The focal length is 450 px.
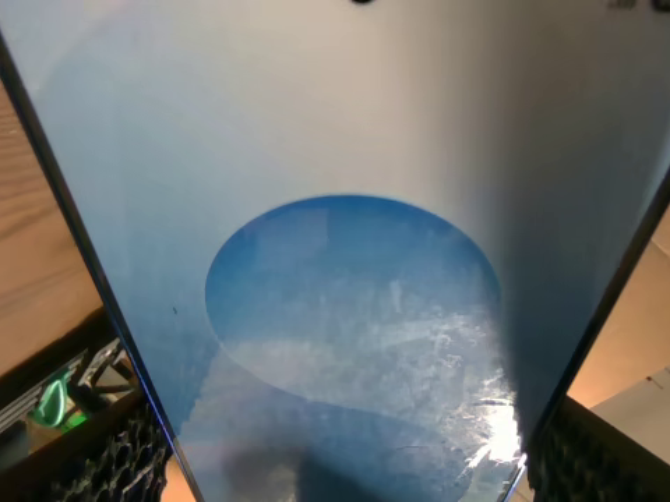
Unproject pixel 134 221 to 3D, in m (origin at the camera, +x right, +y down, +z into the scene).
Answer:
(-0.027, -0.004, 0.062)

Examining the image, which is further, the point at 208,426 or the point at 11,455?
the point at 11,455

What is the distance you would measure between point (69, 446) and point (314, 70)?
6.3 cm

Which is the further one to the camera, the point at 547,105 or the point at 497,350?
the point at 497,350

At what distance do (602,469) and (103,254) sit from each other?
0.079 m

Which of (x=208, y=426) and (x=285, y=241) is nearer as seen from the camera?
(x=285, y=241)

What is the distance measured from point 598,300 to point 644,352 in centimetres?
101.0

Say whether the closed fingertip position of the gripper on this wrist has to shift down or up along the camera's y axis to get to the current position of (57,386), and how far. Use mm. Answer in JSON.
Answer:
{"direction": "down", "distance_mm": 84}

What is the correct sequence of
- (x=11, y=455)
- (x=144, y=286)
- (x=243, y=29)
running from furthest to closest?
(x=11, y=455) → (x=144, y=286) → (x=243, y=29)

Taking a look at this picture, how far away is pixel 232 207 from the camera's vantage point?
61mm

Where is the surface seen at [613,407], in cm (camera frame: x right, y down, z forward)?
(192.6, 108.7, 302.2)

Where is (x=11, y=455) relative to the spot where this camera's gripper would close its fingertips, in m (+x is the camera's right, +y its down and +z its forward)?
(-0.270, 0.135, 0.287)

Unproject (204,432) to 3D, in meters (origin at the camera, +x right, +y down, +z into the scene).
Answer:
(-0.024, 0.034, 0.086)

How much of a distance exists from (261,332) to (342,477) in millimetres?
42

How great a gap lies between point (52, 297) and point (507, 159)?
34.1 cm

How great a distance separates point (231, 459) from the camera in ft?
0.297

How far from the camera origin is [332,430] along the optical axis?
8.3cm

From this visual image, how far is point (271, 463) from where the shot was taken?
90mm

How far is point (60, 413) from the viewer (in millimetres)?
412

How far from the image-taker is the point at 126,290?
2.72 inches

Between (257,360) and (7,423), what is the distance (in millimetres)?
397

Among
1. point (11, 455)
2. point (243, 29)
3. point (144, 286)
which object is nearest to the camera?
point (243, 29)

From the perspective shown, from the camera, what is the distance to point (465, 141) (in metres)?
0.053

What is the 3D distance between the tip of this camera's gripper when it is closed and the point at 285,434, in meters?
0.016

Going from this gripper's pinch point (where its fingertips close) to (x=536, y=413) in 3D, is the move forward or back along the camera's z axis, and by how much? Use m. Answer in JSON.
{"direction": "back", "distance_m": 0.018}

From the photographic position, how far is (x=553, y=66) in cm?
4.7

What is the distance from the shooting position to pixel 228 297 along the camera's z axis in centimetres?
6.9
